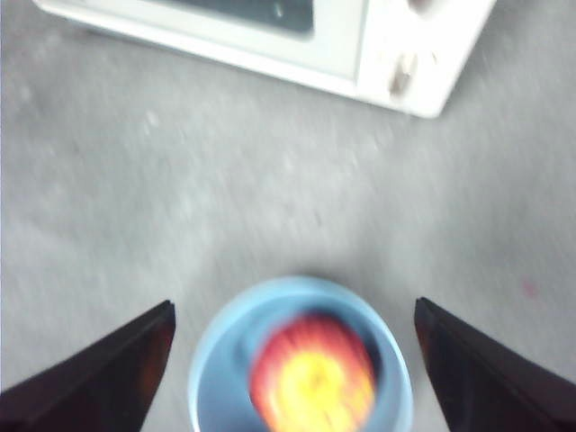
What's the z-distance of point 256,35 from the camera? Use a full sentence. From the viewpoint of this photo, point 256,35 is 0.306 meters away.
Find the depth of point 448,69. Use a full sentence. From the viewpoint of this photo, point 448,69 is 0.264 meters away.
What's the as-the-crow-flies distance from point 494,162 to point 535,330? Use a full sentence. Point 494,162 and point 535,330 sit about 0.130 meters from each other.
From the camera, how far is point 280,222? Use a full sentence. From where the picture was taken, point 280,222 is about 0.317 meters away.
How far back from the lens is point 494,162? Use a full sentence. Point 494,162 is at a depth of 0.325 meters.
